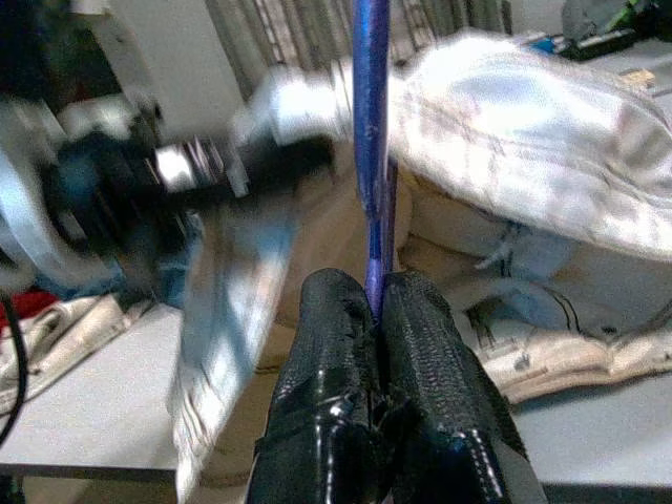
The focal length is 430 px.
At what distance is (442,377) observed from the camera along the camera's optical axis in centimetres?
6.1

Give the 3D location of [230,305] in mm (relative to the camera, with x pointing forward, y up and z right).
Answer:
(226, -31, -58)

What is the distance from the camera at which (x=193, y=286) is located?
0.785ft

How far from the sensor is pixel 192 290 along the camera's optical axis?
24.1 cm

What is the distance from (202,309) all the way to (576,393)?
8.76 inches

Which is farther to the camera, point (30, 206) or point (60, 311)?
point (60, 311)

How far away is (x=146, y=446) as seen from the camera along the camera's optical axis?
334mm

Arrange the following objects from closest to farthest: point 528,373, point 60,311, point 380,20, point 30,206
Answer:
point 380,20, point 30,206, point 528,373, point 60,311

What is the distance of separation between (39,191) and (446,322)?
0.571 ft

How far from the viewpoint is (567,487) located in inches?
8.17

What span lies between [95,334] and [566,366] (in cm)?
57.2

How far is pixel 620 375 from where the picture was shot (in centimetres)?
24.3

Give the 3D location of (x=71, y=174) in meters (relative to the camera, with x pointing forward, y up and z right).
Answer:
(0.175, 0.030, -0.111)

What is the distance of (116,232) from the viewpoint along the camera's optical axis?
7.39 inches

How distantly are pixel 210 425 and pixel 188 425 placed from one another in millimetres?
22

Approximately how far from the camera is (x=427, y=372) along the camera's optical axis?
0.06m

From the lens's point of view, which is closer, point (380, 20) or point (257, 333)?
point (380, 20)

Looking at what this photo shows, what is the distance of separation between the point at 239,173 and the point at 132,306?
532mm

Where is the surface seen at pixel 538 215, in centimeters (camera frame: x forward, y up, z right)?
(20.5, 1.6, 9.8)

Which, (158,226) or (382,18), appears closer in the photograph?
(382,18)

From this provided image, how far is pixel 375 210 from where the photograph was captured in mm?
82

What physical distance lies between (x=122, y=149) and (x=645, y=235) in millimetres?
258

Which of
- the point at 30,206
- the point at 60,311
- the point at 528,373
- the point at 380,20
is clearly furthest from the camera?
the point at 60,311
